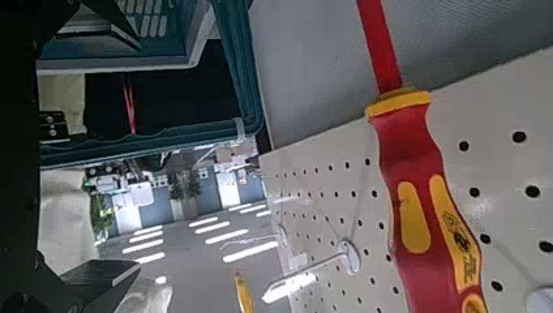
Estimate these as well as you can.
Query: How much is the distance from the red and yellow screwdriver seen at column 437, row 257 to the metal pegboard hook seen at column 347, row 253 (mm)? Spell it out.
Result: Two hundred ten millimetres.
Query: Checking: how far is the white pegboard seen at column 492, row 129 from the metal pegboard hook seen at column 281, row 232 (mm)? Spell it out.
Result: Three hundred fifty millimetres.
